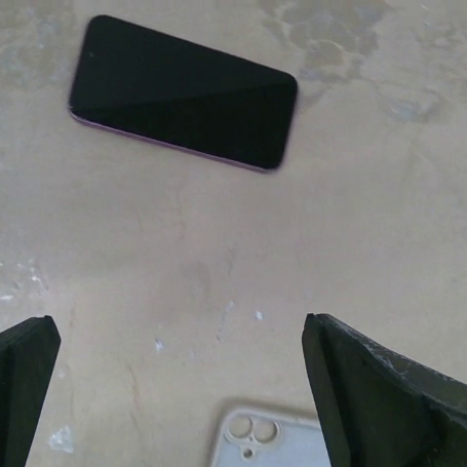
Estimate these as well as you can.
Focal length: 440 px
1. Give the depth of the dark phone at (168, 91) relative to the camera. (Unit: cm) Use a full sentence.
The estimated depth of the dark phone at (168, 91) from the camera is 28.8 centimeters.
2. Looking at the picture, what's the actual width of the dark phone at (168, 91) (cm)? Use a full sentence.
The real-world width of the dark phone at (168, 91) is close to 7.0 centimeters.
